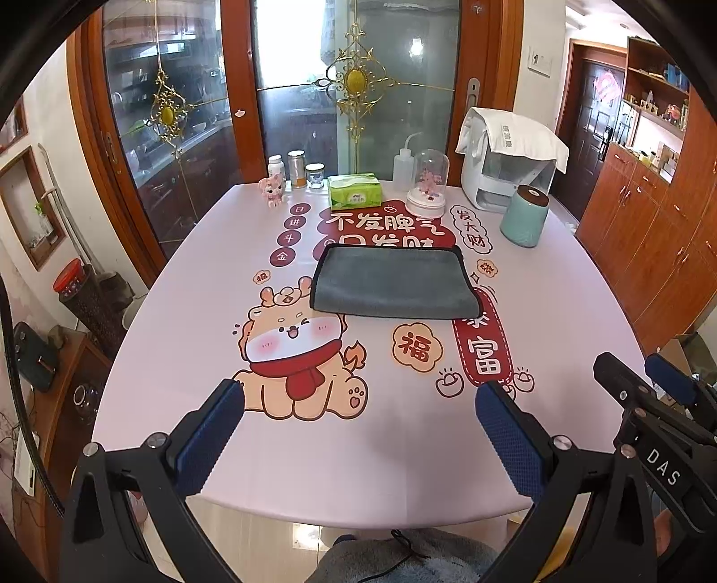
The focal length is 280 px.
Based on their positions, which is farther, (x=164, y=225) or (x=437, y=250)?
(x=164, y=225)

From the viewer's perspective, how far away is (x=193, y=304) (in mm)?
479

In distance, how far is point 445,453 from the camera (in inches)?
12.26

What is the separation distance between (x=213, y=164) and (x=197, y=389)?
0.871 m

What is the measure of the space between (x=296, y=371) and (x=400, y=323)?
0.607ft

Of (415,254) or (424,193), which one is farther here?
(424,193)

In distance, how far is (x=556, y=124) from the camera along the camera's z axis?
6.724 ft

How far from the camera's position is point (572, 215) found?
2.295 m

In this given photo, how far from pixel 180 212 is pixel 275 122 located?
0.629 meters

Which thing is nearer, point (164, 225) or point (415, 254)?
point (415, 254)

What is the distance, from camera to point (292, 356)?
41.0 cm

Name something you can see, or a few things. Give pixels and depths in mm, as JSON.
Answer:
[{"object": "white cloth", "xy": [523, 136], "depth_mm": 521}, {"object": "green tissue box", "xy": [355, 192], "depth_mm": 657}, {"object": "bent spout", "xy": [408, 141], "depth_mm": 688}, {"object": "pale pink printed dining table", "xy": [560, 287], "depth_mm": 515}, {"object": "pink animal figurine", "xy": [272, 191], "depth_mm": 684}]

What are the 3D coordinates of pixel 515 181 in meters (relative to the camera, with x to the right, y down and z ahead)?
(0.448, -0.344, 0.629)

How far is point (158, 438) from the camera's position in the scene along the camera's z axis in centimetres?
6.4

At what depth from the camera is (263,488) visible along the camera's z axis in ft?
0.918

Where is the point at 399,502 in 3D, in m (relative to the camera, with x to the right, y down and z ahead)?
(0.052, 0.244, 0.271)

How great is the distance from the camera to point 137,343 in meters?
0.413

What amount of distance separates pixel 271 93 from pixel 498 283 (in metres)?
0.824
